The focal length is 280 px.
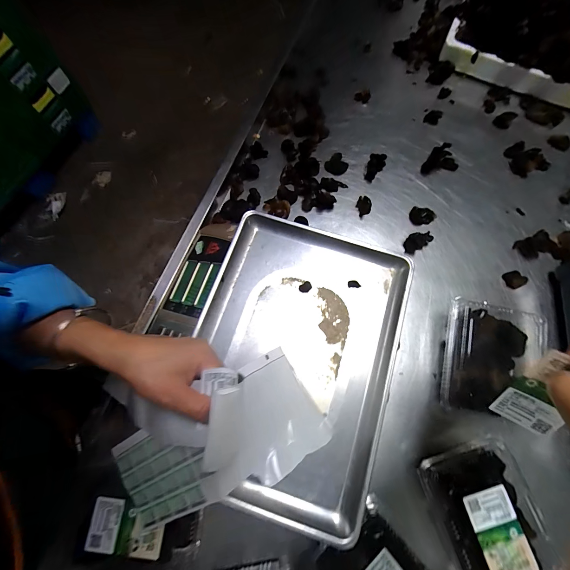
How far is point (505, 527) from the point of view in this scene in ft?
1.106

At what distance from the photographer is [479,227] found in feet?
1.743

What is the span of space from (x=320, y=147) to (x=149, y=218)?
117.8 centimetres

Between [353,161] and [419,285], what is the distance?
0.906ft

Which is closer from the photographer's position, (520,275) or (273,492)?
(273,492)

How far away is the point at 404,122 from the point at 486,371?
0.509m

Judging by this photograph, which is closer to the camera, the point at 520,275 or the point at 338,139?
the point at 520,275

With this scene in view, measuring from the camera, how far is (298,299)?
37.6 cm

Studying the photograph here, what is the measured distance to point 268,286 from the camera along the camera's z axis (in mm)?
375

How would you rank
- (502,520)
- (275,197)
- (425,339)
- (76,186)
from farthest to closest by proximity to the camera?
(76,186), (275,197), (425,339), (502,520)

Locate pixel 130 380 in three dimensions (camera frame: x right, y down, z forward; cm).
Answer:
(-13.1, 8.1, 23.8)

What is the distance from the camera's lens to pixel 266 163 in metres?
0.575

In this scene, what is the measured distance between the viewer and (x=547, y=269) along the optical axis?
50.2cm

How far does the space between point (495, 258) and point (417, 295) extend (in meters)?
0.166

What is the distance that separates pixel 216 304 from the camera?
362 mm

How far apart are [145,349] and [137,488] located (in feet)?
0.589

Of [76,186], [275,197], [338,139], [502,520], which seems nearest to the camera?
[502,520]

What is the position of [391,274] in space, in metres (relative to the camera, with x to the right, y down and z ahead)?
(0.144, -0.015, 0.380)

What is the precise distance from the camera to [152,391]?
0.236m

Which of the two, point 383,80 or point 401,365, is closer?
point 401,365

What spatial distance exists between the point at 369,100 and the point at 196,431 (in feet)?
2.266

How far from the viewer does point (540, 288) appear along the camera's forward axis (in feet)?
1.611

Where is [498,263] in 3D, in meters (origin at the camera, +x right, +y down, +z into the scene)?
(0.383, -0.039, 0.505)
